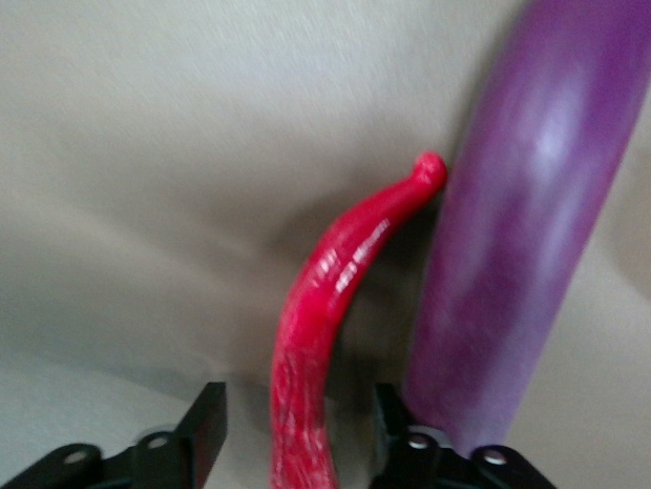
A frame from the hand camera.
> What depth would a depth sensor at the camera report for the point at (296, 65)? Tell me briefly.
I'd say 131 millimetres.
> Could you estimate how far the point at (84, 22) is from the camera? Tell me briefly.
Estimated at 126 millimetres.
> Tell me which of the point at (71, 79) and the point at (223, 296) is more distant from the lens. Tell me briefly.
The farther one is the point at (223, 296).
